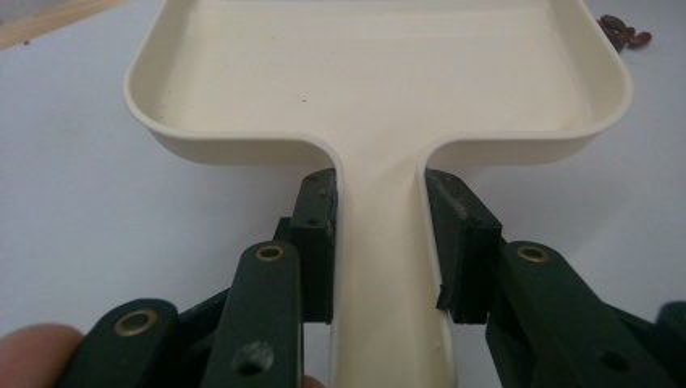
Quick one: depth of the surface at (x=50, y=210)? 18.7 centimeters
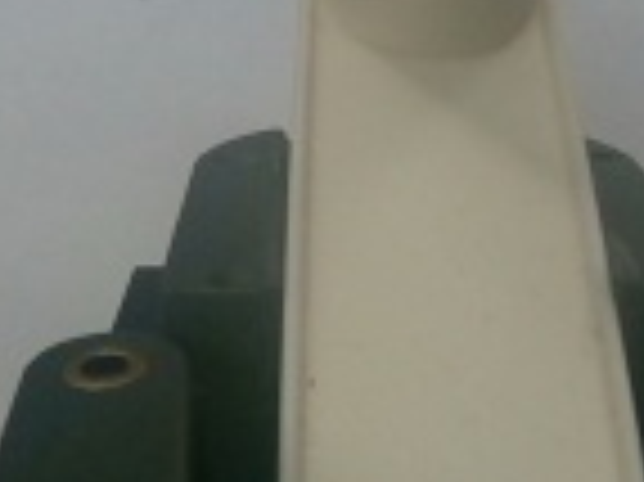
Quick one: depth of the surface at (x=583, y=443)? 7.1 centimeters
